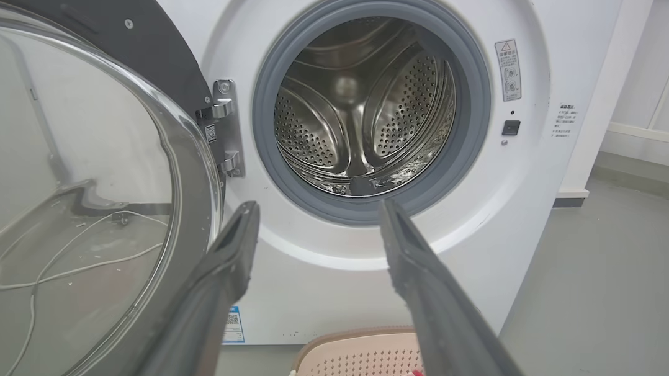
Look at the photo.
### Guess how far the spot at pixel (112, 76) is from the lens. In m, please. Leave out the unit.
0.236

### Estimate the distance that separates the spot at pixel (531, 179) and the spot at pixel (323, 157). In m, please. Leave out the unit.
0.517

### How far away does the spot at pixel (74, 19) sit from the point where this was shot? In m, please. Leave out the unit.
0.222

